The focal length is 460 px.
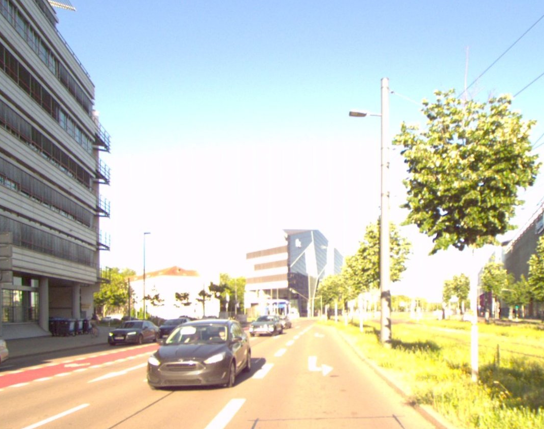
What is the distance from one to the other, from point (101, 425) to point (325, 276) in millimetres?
59083

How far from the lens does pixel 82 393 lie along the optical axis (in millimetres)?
10318

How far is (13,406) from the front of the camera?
29.6 ft

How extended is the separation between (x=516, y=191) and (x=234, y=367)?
21.5 ft

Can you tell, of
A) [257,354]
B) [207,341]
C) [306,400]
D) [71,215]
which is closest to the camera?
[306,400]

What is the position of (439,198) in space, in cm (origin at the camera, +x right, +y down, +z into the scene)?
(290, -25, 800)

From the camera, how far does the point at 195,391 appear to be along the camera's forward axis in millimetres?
8668

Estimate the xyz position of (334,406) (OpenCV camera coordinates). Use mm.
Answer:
(1112, 3352, 7542)

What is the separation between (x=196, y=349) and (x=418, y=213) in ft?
17.7

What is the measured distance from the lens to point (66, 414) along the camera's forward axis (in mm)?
7926

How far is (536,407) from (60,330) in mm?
33022

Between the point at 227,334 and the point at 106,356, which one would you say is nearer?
the point at 227,334

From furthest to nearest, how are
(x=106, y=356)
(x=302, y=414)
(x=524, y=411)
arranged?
(x=106, y=356), (x=302, y=414), (x=524, y=411)

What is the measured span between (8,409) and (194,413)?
4.00m

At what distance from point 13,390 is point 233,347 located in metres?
5.77

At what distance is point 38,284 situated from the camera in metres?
33.7

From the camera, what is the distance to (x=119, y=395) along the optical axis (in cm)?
963

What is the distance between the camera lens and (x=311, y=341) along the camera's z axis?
24.5m

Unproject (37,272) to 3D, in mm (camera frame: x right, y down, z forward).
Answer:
(-15154, 4010, 31180)

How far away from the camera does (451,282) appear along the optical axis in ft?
199

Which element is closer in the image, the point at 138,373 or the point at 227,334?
the point at 227,334

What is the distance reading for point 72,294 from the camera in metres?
44.5

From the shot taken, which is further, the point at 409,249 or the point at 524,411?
the point at 409,249
